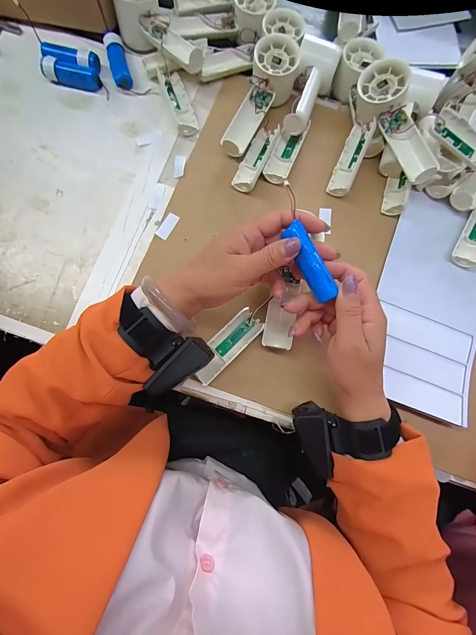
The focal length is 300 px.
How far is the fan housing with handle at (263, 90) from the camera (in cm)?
38.1
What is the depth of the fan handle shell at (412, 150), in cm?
35.6
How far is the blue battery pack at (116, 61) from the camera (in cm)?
40.6
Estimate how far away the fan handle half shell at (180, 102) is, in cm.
39.9
